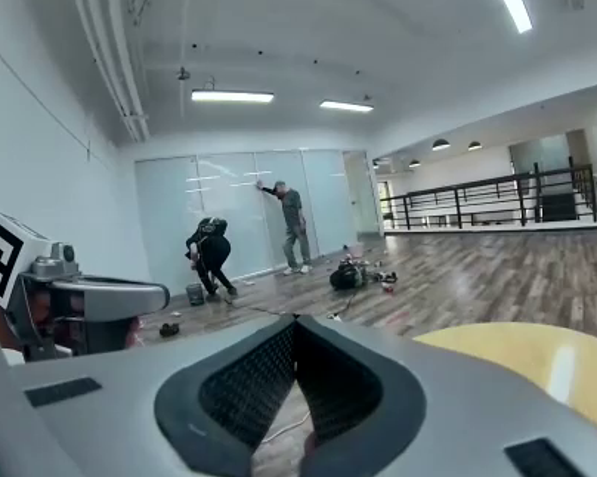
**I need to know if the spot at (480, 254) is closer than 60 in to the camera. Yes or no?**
No

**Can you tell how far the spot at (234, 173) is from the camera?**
About 390.7 cm

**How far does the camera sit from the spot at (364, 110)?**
About 377.3 cm

